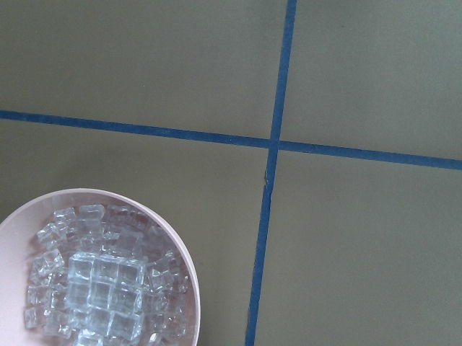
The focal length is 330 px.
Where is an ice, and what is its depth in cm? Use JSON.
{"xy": [34, 315], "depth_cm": 32.8}
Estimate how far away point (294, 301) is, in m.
0.359
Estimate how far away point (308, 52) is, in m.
0.362
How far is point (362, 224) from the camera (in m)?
0.355
